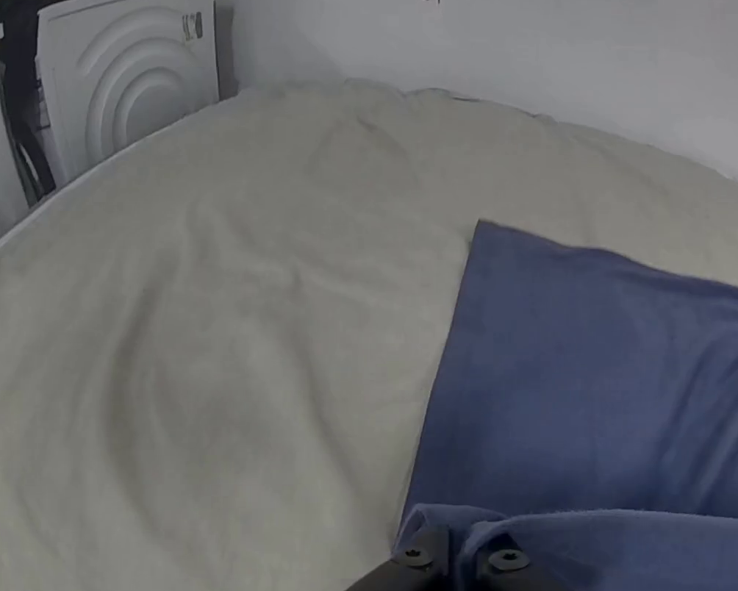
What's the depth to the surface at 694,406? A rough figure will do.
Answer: Its depth is about 24 cm.
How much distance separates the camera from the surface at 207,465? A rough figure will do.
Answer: That's 24 cm.
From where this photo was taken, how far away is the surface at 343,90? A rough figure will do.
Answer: About 96 cm.
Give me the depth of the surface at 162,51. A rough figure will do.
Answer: 89 cm.
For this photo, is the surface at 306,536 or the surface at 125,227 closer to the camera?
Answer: Going with the surface at 306,536.
